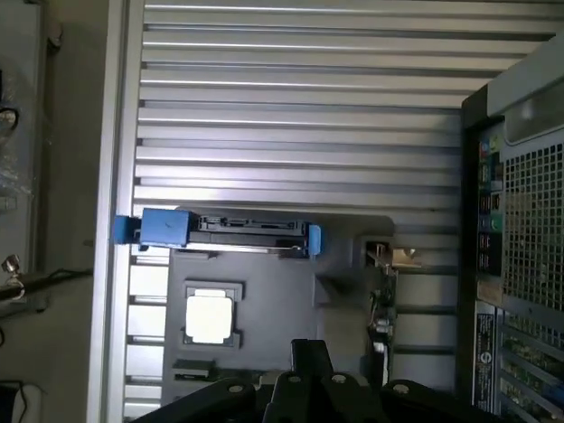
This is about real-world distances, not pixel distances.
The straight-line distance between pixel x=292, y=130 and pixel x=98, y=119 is 1.08 m.
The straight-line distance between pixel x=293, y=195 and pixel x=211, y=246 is 0.17 m.
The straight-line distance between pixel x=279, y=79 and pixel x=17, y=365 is 1.36 m.
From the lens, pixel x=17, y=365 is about 1.17 m away.
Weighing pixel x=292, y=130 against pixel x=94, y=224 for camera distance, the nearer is pixel x=292, y=130.
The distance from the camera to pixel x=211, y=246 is 0.20 m.
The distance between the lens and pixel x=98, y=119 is 1.20 m.
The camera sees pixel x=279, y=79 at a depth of 0.37 m.
